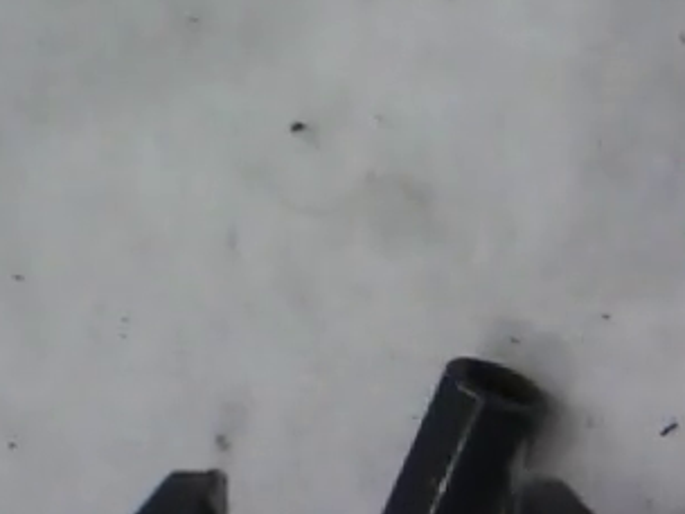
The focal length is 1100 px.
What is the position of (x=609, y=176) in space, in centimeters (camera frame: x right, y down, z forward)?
(4.5, -1.4, 18.7)

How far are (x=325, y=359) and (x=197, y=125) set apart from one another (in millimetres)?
59

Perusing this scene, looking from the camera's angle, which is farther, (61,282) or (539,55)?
(61,282)

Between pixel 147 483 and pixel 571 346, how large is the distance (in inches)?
4.10

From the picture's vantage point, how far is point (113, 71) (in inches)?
9.83

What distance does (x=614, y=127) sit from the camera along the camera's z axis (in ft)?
0.612

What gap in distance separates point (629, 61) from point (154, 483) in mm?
134

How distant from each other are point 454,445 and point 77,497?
10.8 centimetres

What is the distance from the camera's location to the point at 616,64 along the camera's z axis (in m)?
0.187

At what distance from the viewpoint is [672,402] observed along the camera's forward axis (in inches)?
7.12

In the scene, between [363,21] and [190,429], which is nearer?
[363,21]

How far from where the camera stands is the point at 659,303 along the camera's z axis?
182 mm

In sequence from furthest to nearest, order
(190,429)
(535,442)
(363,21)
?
(190,429)
(363,21)
(535,442)

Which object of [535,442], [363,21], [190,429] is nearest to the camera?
[535,442]

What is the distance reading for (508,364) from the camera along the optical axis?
19.7 cm

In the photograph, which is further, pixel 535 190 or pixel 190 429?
pixel 190 429

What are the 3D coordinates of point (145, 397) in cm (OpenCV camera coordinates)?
(-4.3, 3.1, 24.4)

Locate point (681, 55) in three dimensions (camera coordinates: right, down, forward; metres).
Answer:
(0.056, -0.033, 0.181)

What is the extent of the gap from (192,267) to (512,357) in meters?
0.076

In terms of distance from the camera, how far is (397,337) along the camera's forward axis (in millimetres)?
209

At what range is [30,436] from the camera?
0.263 meters

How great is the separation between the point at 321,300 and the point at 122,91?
0.231ft

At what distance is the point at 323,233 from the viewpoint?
8.59 inches
